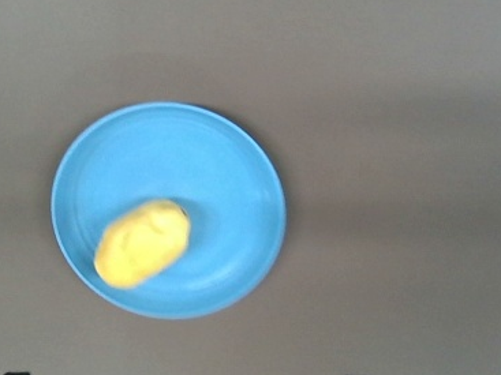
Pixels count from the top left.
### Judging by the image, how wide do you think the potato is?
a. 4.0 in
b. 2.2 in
b.

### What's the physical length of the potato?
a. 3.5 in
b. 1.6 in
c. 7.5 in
a.

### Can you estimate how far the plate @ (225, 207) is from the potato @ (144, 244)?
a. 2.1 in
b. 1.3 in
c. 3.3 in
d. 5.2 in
c.

